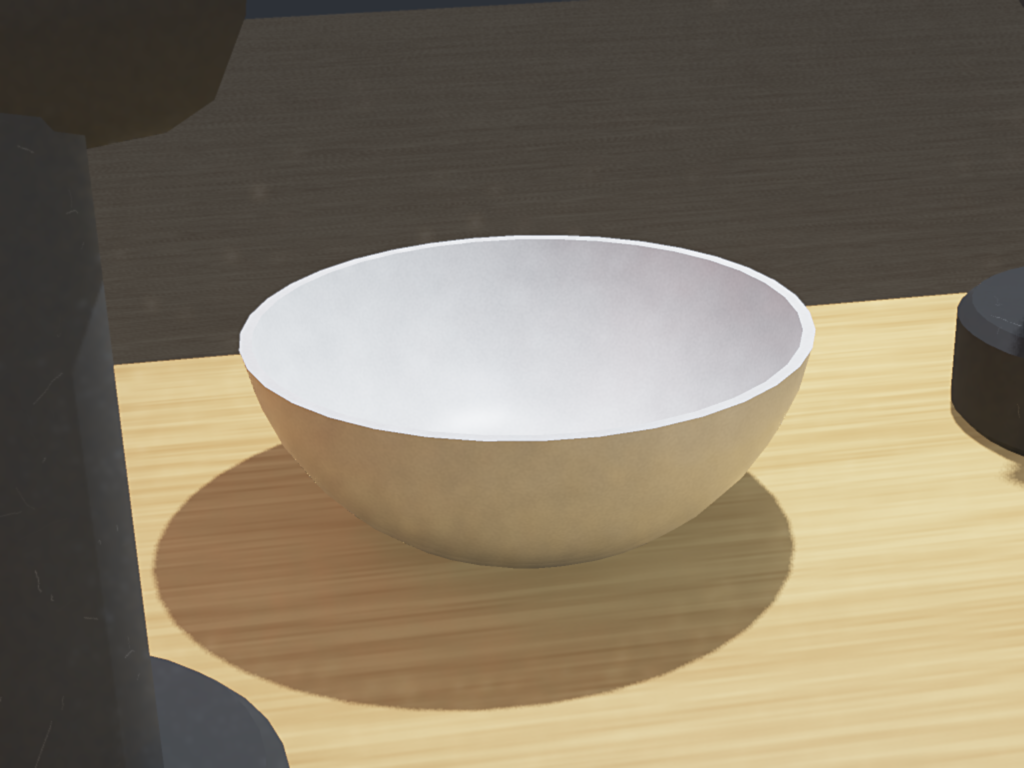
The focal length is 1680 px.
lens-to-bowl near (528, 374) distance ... 0.496m
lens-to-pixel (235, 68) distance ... 3.912m
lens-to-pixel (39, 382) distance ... 0.238m
